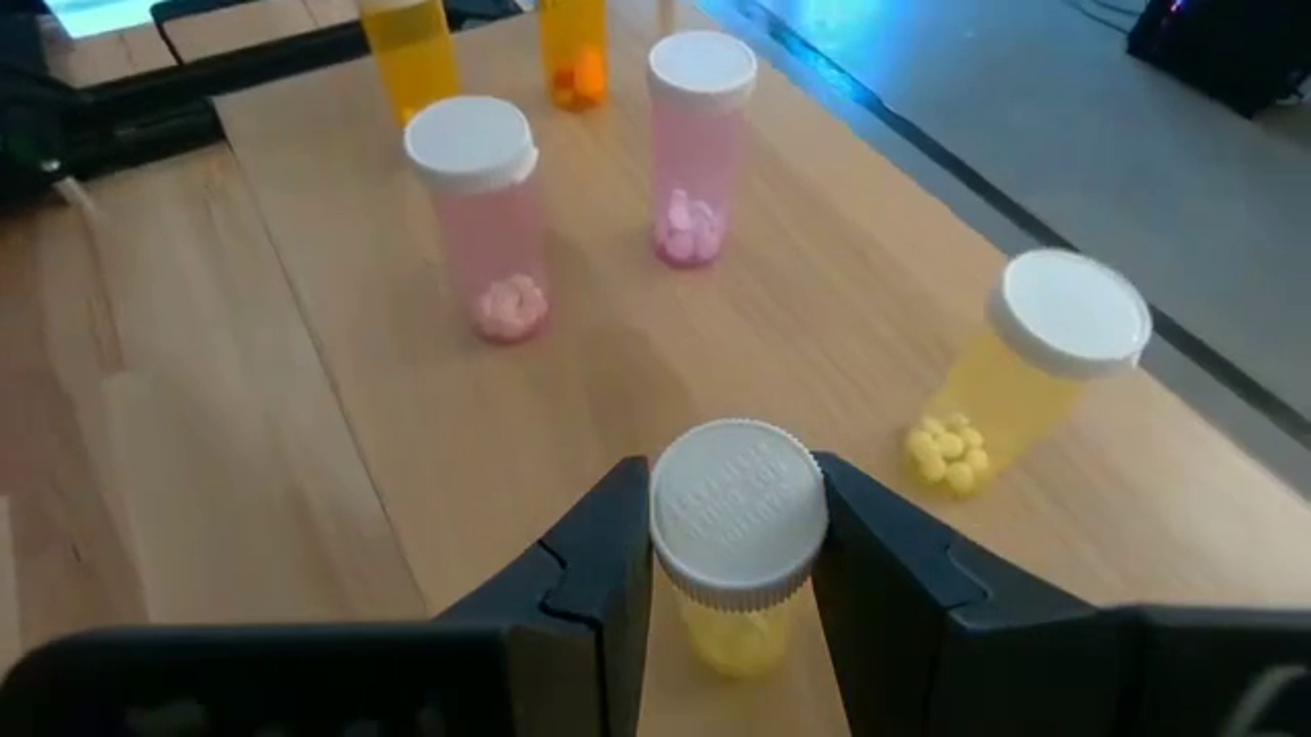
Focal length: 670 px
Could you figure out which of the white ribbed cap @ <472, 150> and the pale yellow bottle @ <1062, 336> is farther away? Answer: white ribbed cap
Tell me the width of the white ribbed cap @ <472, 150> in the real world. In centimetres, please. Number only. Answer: 2.5
